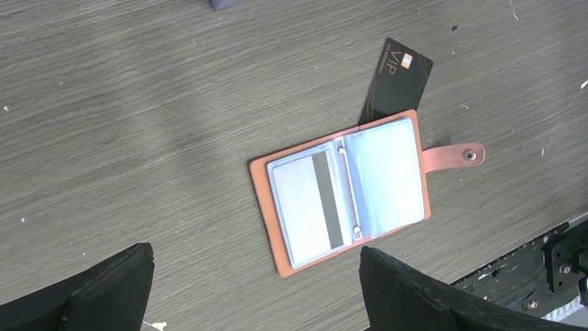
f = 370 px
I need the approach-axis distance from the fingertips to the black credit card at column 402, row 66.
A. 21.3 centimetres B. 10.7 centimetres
A
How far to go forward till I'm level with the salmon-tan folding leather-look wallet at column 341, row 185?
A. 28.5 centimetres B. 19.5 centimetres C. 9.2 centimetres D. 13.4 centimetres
D
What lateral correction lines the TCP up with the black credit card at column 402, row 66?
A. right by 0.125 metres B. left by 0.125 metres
A
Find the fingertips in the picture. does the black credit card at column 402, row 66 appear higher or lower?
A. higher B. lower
A
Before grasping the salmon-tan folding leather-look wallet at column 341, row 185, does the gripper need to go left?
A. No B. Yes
A
